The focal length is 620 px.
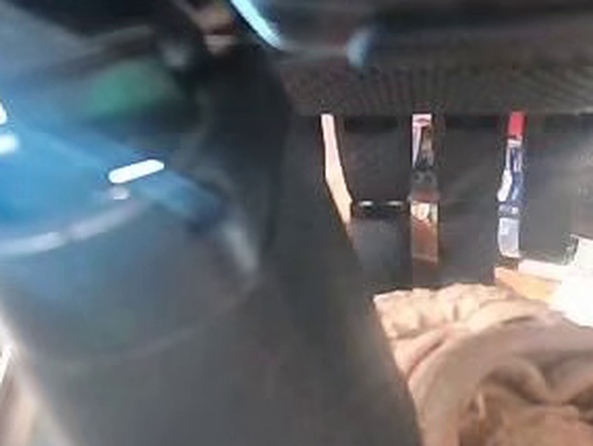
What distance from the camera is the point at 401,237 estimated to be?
131 mm

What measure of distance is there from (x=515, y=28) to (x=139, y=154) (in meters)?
0.04

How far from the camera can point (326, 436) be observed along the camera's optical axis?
0.07 m

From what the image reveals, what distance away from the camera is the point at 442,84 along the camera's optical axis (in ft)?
0.23

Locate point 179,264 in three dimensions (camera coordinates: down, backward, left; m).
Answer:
(0.004, -0.060, 0.010)

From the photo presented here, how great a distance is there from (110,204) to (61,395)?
0.071 ft

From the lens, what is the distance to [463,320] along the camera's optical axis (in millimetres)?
102

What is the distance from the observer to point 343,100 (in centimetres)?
7.6

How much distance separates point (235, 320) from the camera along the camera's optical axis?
0.06 m

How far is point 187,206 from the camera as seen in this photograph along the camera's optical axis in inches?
2.32

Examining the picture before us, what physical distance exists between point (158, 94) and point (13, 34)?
0.47 inches

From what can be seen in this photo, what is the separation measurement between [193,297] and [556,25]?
0.04 meters

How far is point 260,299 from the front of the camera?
6.4cm

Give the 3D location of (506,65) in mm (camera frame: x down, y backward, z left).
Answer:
(-17, -64, -22)

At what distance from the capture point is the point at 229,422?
0.07m

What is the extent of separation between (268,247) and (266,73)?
0.02 m

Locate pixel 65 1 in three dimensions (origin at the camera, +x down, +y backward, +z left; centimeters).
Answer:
(-1.8, -5.9, 1.9)
